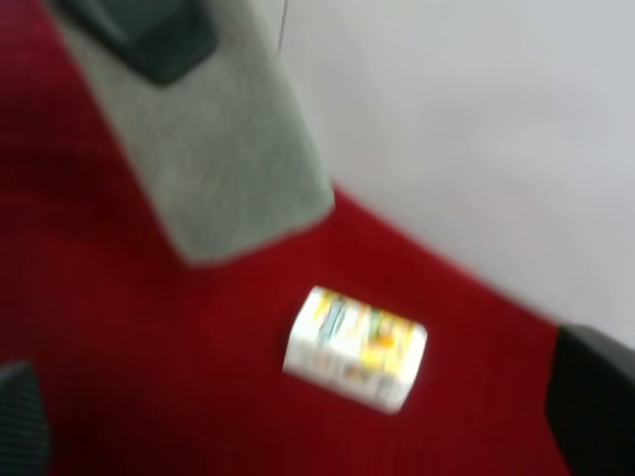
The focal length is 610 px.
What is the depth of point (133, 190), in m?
0.50
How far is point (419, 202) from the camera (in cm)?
50.3
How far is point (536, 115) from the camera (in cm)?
43.5
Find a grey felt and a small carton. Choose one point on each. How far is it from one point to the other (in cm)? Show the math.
Grey felt: at (216, 144), depth ≈ 23.8 cm
Small carton: at (360, 351), depth ≈ 39.3 cm
Difference in the image plane ≈ 12.5 cm
Depth difference = 39.3 - 23.8 = 15.5 cm
Straight-line distance = √(difference in the image plane² + depth difference²) = √(12.5² + 15.5²) = 19.9 cm
